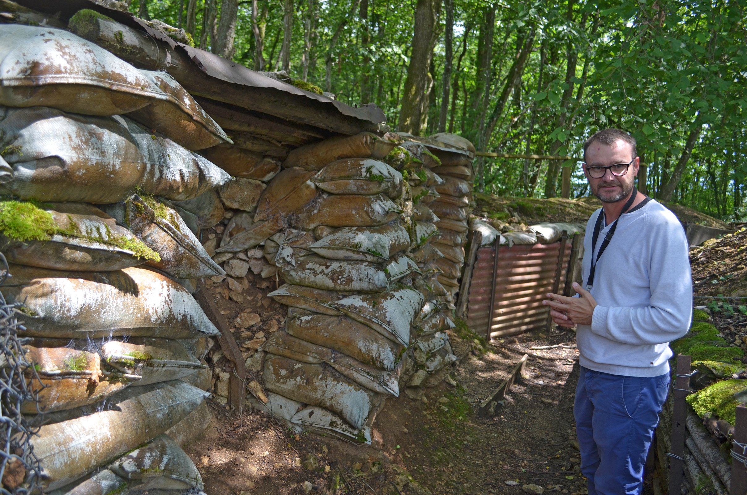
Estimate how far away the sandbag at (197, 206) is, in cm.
300.8
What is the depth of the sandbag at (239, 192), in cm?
369.1
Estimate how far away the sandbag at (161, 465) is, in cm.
200.6
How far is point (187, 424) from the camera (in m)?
2.803
